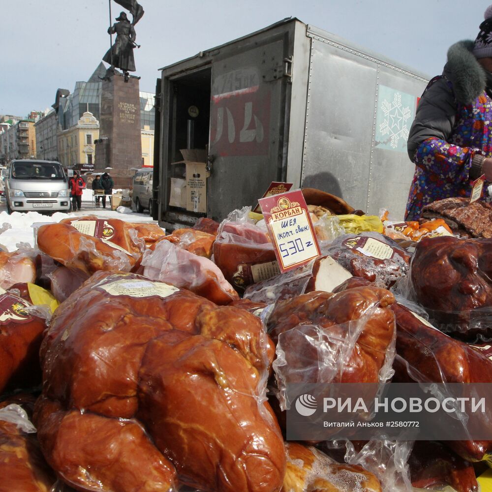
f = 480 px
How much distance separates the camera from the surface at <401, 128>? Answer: By my estimate, the surface at <401, 128> is 4.40 m from the camera.
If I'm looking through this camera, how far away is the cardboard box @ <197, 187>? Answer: The distance from the camera to the cardboard box @ <197, 187> is 4.83 m.
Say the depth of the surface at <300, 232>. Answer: In this image, the depth of the surface at <300, 232> is roughly 1.76 m.
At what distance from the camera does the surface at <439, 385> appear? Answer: The camera is separated from the surface at <439, 385> by 1.25 m.
